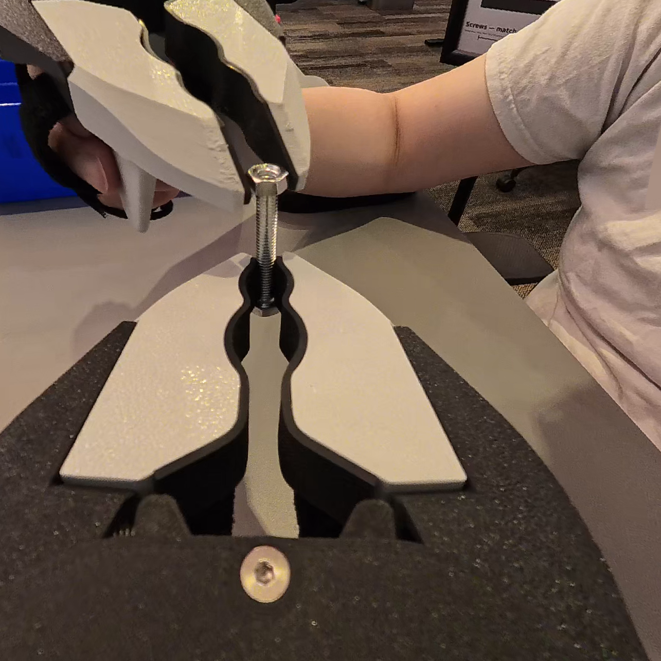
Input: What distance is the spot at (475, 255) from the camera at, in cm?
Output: 40.6 cm
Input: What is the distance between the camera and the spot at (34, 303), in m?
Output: 0.298 m
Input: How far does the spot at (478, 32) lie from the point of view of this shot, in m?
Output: 0.674 m
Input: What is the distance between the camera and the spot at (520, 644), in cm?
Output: 5.2 cm
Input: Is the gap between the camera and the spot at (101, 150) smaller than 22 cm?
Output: yep
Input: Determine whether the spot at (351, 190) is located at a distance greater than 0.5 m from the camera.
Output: nope
